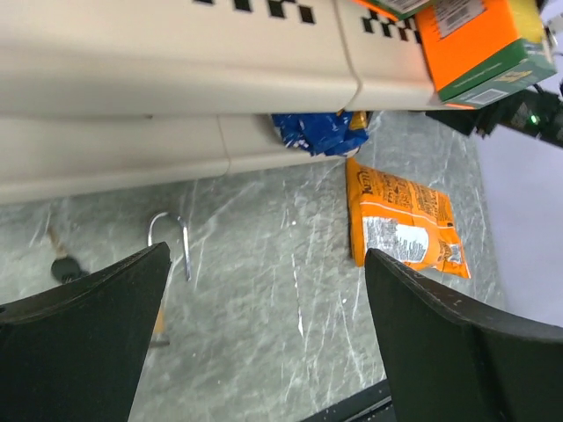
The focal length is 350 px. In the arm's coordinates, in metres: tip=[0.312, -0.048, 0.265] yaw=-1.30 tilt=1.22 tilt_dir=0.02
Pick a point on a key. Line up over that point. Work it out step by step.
Key: pixel (65, 268)
Spot straight below the gripper: (137, 281)
Offset right in the image ~ -0.066 m
Offset up in the image ~ 0.007 m
Image right, in the arm's axes = (cos(yaw), sin(yaw)) = (cos(-1.30), sin(-1.30)) = (0.267, -0.964)
Image up, in the arm's axes = (-sin(yaw), cos(yaw)) = (0.964, 0.267)
Move = offset right * image right + offset up * image up = -0.066 * (0.267, -0.964) + 0.007 * (0.964, 0.267) = (-0.011, 0.065) m
Goal = tip + move = (0.312, -0.048) + (-0.011, 0.065) = (0.301, 0.017) m
Length of the move = sqrt((-0.011)**2 + 0.065**2) = 0.066 m
Lined up before the move (within 0.02 m)? 0.066 >= 0.02, so no
